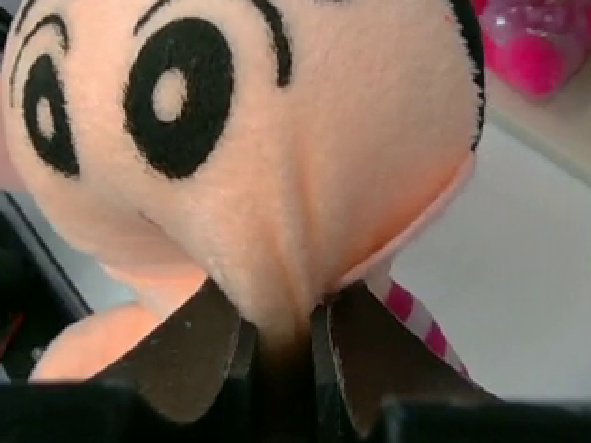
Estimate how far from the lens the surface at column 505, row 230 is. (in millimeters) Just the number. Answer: 514
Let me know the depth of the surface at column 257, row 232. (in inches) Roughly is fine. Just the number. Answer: 4
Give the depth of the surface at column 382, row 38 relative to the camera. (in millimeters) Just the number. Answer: 99
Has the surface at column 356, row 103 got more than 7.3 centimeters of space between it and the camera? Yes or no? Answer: yes
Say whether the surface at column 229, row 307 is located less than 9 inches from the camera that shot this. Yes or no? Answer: yes
